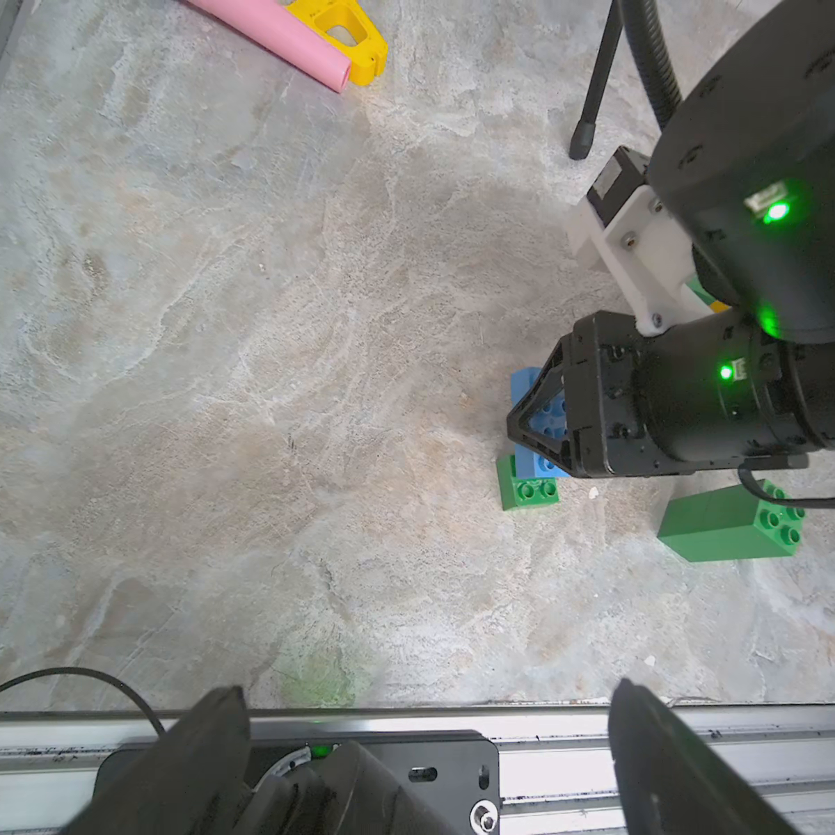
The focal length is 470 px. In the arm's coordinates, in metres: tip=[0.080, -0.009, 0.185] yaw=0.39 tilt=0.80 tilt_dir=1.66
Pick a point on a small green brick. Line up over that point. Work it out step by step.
Small green brick: pixel (526, 492)
Spot straight below the gripper: (337, 629)
Offset right in the picture ~ 0.112 m
Offset up in the picture ~ 0.074 m
Picture right, in the arm's axes = (cos(yaw), sin(yaw)) = (cos(0.39), sin(0.39)) = (0.925, 0.380)
Picture up, in the arm's axes = (-sin(yaw), cos(yaw)) = (-0.380, 0.925)
Move = offset right * picture right + offset up * picture up = 0.112 * (0.925, 0.380) + 0.074 * (-0.380, 0.925) = (0.075, 0.111) m
Target = tip + move = (0.080, -0.009) + (0.075, 0.111) = (0.155, 0.102) m
Distance to move = sqrt(0.075**2 + 0.111**2) = 0.134 m
Lined up already (within 0.02 m)? 0.134 >= 0.02, so no
